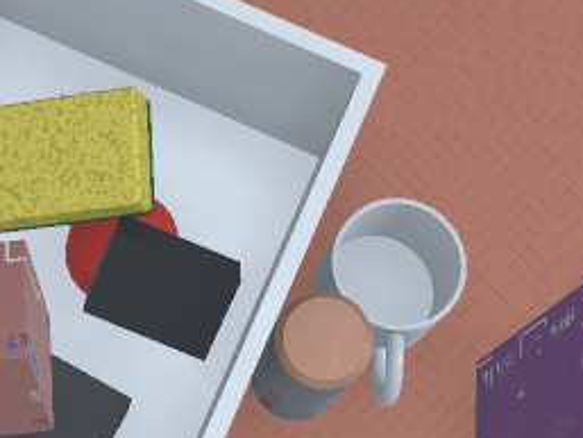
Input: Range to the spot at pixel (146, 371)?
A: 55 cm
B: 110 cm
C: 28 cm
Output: B
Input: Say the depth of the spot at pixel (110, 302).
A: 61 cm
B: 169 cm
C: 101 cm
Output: C
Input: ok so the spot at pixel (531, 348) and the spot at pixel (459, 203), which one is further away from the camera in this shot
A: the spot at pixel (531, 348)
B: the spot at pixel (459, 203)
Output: B
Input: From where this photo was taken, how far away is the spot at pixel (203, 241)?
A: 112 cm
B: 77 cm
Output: A
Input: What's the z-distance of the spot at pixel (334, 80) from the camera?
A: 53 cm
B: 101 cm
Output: B
